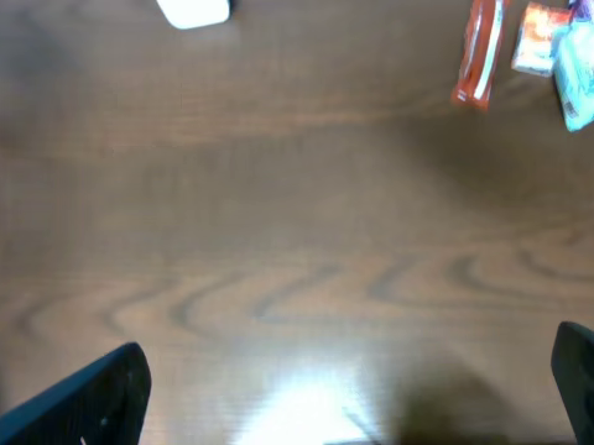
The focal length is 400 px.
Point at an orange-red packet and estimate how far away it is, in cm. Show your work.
Location: (485, 20)
Opposite edges: (464, 48), (496, 55)
Span in the image = sqrt((496 - 464)^2 + (55 - 48)^2) = 33 px
Actual span ≈ 3.9 cm
Depth = focal length * actual span / span in the image = 400 * 3.9 / 33 = 47.3 cm
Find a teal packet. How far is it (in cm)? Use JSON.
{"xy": [590, 85], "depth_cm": 42.9}
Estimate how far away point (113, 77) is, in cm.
57.0
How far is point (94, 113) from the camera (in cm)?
55.9
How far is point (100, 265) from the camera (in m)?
0.503
